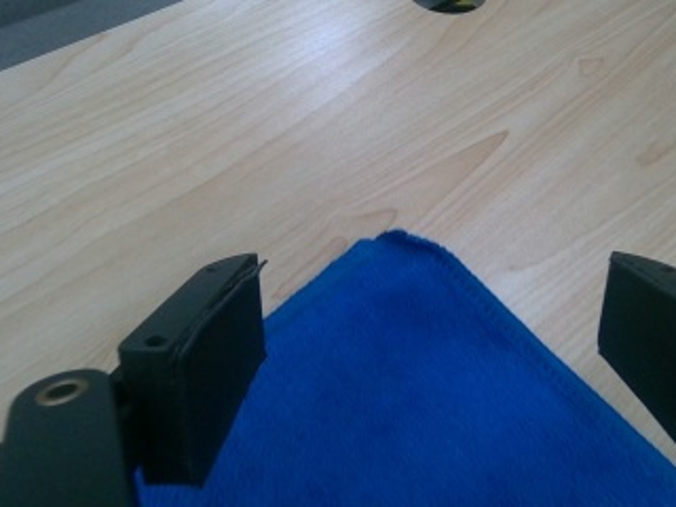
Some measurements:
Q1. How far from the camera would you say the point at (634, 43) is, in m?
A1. ~0.243 metres

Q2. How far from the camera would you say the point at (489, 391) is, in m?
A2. ~0.151 metres

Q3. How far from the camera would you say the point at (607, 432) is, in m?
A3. ~0.142 metres

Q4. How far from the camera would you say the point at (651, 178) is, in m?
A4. ~0.195 metres

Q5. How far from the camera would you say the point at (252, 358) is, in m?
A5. ~0.091 metres

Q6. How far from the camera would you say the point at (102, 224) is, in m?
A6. ~0.195 metres

